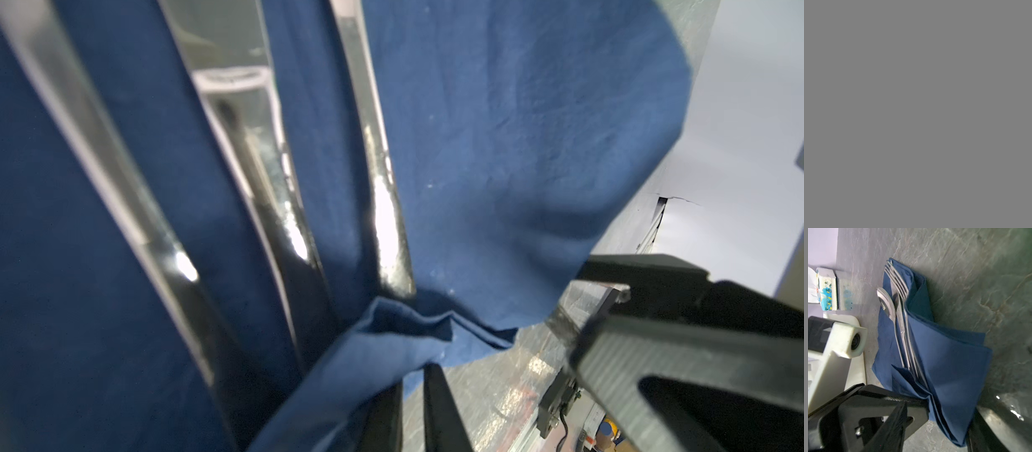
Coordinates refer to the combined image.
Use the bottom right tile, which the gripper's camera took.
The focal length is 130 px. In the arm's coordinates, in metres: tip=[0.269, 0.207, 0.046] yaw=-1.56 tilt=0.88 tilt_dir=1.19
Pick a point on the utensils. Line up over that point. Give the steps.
Utensils: pixel (900, 318)
Spot straight below the gripper: (958, 390)
Error right in the image: about -0.092 m
Error up in the image: about 0.059 m
Image right, in the arm's axes = (cos(yaw), sin(yaw)) = (cos(-1.56), sin(-1.56)) = (0.011, -1.000)
Image up, in the arm's axes = (-sin(yaw), cos(yaw)) = (1.000, 0.011)
Move = error right * image right + error up * image up = -0.092 * (0.011, -1.000) + 0.059 * (1.000, 0.011) = (0.058, 0.093) m
Goal = tip + move = (0.269, 0.207) + (0.058, 0.093) = (0.327, 0.300) m
Length of the move = sqrt(0.058^2 + 0.093^2) = 0.110 m
Lined up already (within 0.02 m)? 0.110 >= 0.02, so no
